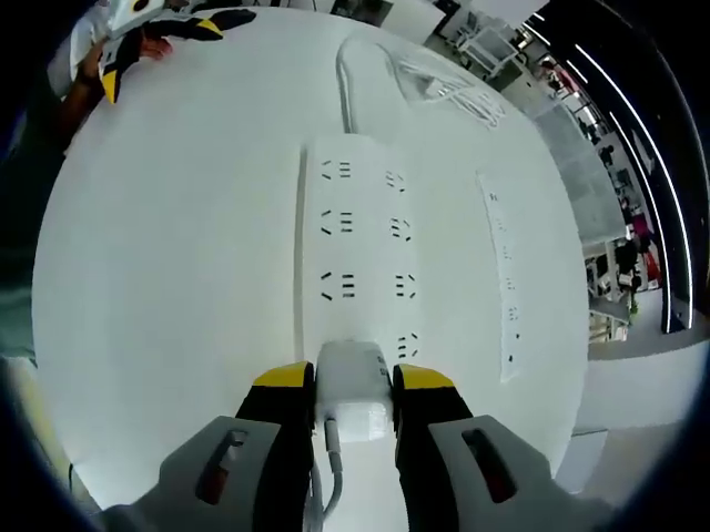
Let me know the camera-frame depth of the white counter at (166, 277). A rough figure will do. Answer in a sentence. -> The camera is separated from the white counter at (166, 277) by 5 in.
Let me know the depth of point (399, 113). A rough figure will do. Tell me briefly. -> The camera is separated from point (399, 113) by 10 in.
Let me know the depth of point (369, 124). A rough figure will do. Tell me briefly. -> The camera is separated from point (369, 124) by 9 in.
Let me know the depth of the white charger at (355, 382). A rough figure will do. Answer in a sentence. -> The camera is separated from the white charger at (355, 382) by 4 in.
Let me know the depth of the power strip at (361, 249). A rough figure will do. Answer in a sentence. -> The camera is separated from the power strip at (361, 249) by 7 in.
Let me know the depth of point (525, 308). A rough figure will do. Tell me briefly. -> The camera is separated from point (525, 308) by 11 in.
